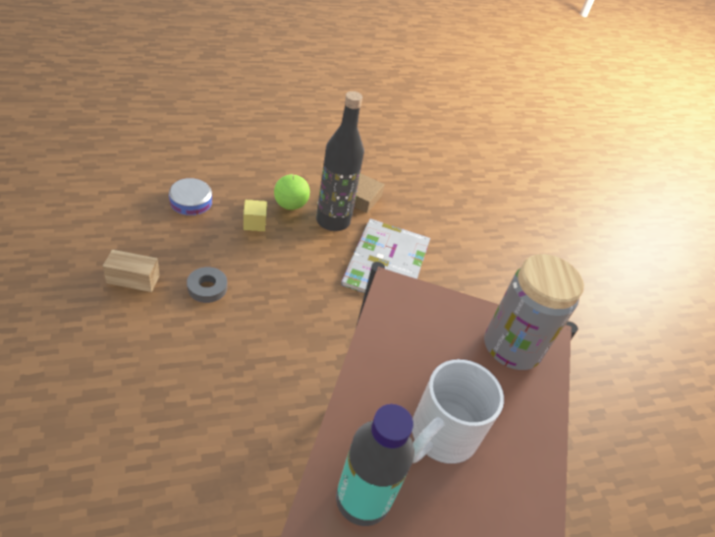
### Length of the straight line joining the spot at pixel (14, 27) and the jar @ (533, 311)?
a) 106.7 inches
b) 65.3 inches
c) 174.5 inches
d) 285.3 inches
b)

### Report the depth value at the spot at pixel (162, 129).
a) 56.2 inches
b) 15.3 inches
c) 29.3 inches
a)

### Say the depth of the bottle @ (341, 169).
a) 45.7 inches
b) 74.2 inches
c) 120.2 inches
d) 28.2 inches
a)

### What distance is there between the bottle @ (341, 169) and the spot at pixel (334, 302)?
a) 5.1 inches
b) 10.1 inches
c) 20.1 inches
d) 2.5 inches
b)

